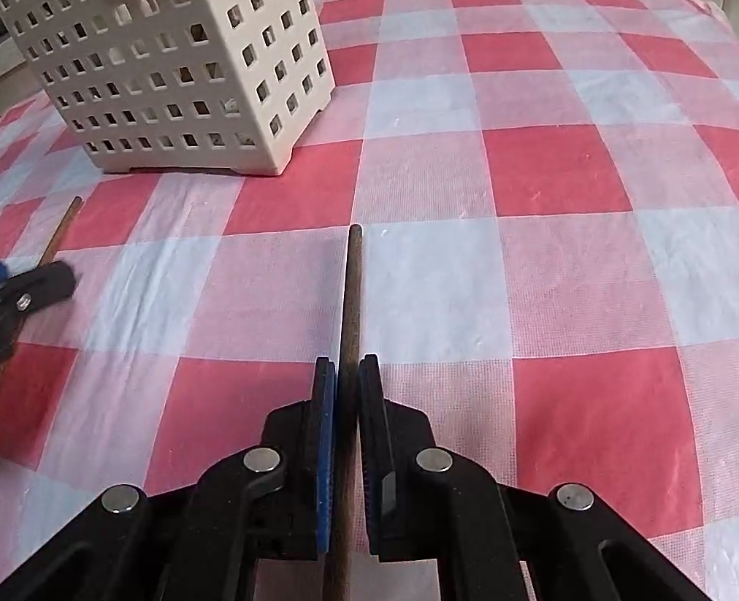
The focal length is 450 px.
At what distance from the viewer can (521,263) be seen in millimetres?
148

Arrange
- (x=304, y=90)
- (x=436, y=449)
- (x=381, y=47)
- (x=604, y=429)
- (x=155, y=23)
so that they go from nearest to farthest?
1. (x=436, y=449)
2. (x=604, y=429)
3. (x=155, y=23)
4. (x=304, y=90)
5. (x=381, y=47)

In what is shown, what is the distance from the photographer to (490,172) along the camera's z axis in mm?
176

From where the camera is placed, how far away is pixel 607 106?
189 mm

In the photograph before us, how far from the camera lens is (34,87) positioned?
42.5 centimetres

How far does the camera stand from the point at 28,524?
0.119 metres

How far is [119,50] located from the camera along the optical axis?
0.502 feet

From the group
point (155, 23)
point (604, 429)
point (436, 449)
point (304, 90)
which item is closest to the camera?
point (436, 449)

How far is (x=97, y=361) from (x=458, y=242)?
148mm

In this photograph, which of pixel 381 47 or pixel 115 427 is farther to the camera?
pixel 381 47

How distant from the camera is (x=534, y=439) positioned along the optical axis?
11.5cm

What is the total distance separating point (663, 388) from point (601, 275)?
45mm

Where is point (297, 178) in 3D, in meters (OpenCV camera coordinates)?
(-0.032, -0.055, 0.196)

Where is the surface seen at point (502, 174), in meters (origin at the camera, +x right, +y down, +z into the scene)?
(0.055, -0.050, 0.174)

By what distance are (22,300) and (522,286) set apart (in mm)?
192

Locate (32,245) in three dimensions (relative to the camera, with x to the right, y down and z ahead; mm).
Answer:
(-204, -30, 216)

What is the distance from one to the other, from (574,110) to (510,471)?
6.74 inches

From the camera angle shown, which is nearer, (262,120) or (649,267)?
(649,267)

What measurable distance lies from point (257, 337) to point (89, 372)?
7.5cm

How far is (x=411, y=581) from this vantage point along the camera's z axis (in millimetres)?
100

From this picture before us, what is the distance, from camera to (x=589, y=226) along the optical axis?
151 mm

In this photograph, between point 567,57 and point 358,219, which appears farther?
point 567,57

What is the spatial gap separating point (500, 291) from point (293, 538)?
0.103 meters
